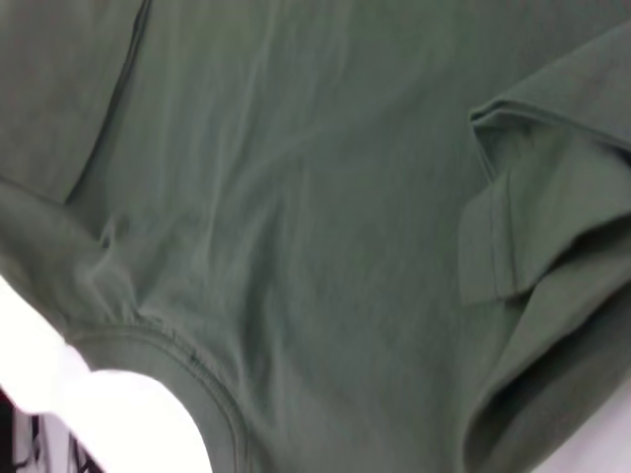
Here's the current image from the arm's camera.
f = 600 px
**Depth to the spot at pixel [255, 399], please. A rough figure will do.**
31 cm.

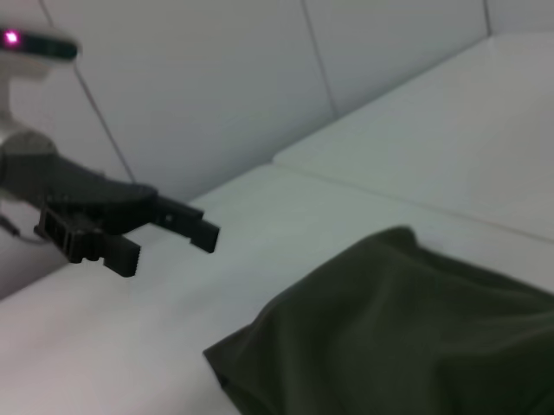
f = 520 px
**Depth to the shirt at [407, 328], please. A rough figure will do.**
41 cm.

